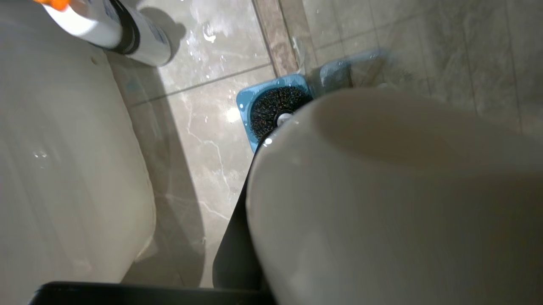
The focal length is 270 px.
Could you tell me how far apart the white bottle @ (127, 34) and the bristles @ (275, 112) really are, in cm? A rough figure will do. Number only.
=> 23
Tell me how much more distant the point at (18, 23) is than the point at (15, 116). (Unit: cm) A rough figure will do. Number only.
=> 6
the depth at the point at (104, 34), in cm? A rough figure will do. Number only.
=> 33
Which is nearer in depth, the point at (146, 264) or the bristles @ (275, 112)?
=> bristles @ (275, 112)
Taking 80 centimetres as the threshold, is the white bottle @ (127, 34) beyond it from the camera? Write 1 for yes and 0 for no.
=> 0
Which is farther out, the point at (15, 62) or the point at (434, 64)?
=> point at (434, 64)
